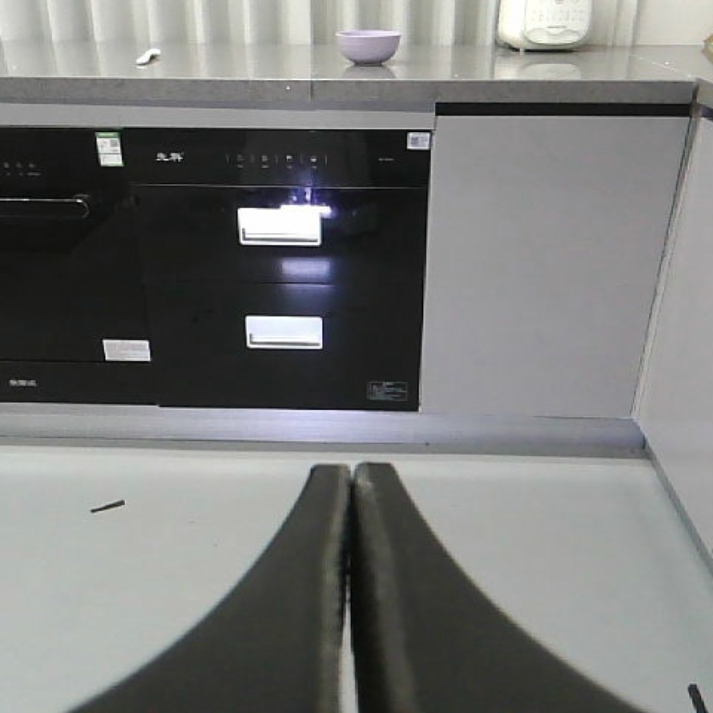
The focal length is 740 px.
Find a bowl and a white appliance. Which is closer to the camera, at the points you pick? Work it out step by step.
Bowl: at (363, 45), depth ≈ 144.8 cm
White appliance: at (528, 23), depth ≈ 165.3 cm
Comparison: 144.8 < 165.3
Closer: bowl
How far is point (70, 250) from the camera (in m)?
1.50
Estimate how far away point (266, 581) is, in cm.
8.3
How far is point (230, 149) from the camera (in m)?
1.40
